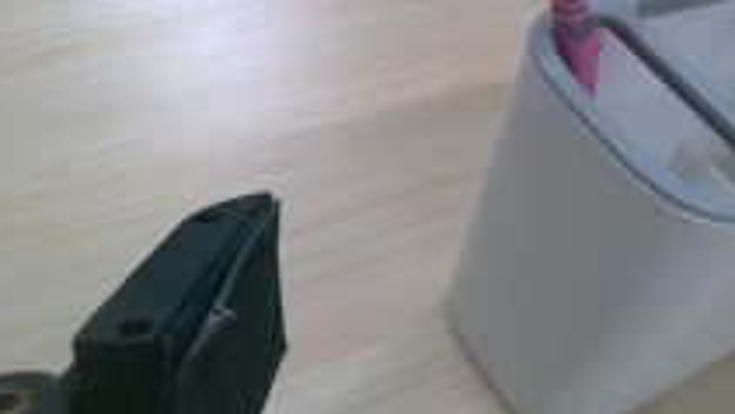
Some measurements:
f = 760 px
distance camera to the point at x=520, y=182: 19 centimetres.
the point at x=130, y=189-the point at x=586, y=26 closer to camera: The point at x=586, y=26.
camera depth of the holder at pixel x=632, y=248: 16 centimetres.
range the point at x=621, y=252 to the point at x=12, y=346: 17 centimetres.
